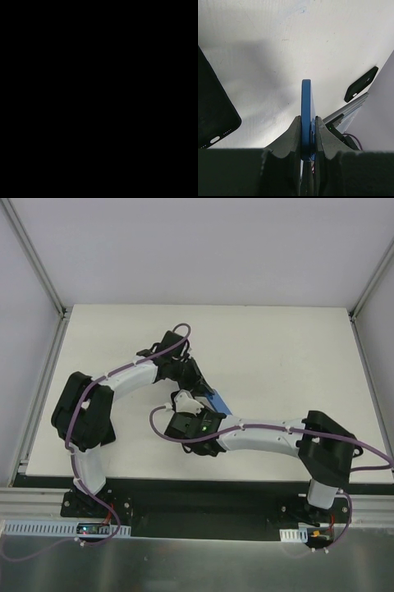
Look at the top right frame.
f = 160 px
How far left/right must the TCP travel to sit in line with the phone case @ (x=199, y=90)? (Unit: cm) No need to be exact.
Left: 10 centimeters.
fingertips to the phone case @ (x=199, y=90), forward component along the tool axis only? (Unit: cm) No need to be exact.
2 centimeters.
